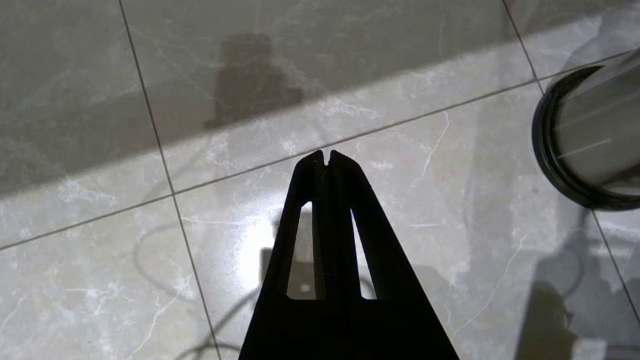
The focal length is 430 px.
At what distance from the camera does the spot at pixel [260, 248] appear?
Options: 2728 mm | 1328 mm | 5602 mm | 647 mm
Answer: 647 mm
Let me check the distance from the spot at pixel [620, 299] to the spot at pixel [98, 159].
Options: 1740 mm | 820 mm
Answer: 820 mm
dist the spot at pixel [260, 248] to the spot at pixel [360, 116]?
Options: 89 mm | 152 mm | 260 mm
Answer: 260 mm
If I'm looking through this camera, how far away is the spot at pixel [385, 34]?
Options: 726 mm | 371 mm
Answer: 726 mm
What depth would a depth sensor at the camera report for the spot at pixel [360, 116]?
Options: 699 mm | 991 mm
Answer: 699 mm
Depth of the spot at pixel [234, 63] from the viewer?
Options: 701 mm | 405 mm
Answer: 701 mm
